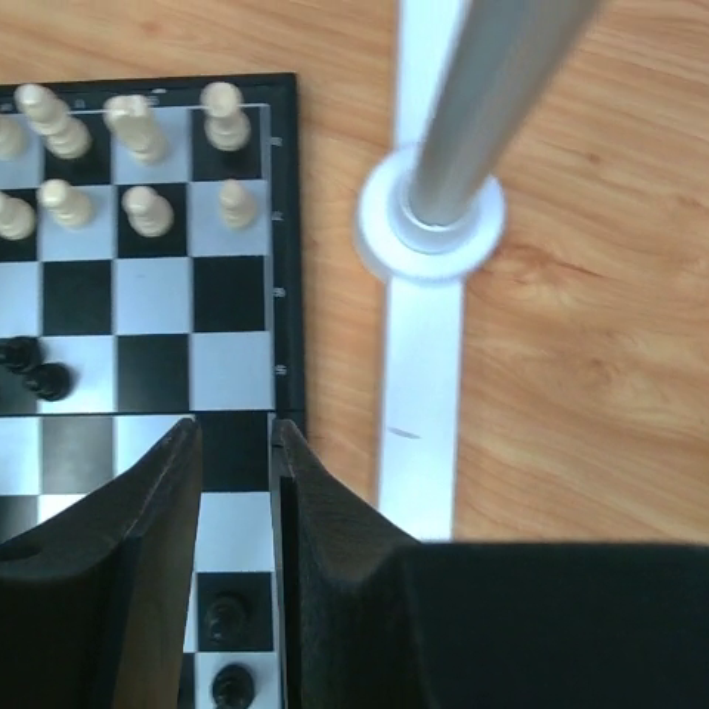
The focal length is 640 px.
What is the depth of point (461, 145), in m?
0.165
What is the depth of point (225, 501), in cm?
25.6
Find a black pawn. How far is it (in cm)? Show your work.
Pixel: (50, 380)
Opposite edges: (24, 382), (73, 382)
Apparent size = 73 - 24 = 49 px
Real size ≈ 1.9 cm
Distance from the camera = focal length · real size / apparent size = 640 · 1.9 / 49 = 24.8 cm
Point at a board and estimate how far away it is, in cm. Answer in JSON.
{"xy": [163, 313], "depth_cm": 26.3}
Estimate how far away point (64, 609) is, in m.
0.049
